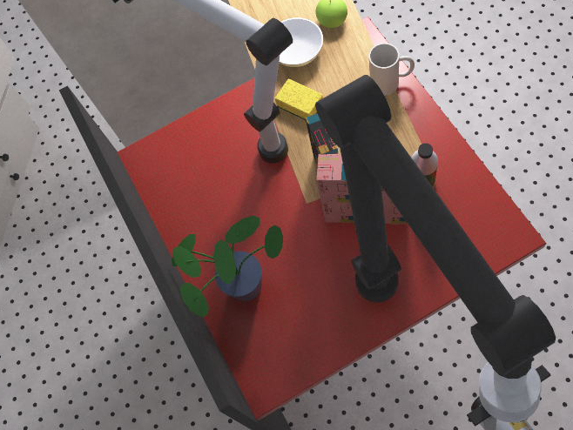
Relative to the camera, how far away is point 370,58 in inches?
63.90

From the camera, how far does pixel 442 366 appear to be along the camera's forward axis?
226.1 cm

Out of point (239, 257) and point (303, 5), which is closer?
point (239, 257)

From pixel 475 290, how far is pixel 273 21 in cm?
56.4

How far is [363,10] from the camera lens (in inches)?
111.90

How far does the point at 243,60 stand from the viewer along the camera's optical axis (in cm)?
228.5

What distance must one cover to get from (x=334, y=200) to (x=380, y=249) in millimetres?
221

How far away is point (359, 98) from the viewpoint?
2.935 feet

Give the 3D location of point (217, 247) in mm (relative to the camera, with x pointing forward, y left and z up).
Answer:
(1195, 117, -55)

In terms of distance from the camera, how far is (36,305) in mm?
2534

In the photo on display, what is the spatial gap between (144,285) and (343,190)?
128.8 cm

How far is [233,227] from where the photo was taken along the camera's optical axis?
1327 mm

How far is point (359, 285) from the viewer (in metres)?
1.482

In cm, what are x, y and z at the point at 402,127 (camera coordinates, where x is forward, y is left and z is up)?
(165.0, -27.4, 20.7)

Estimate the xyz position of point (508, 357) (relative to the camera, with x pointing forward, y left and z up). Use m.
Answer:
(0.832, -0.265, -0.170)

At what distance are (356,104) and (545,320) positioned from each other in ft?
1.157

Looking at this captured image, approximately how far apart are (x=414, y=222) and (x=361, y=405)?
1.495m

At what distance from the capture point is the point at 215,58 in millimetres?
2208

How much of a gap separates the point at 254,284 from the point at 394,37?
5.376 ft
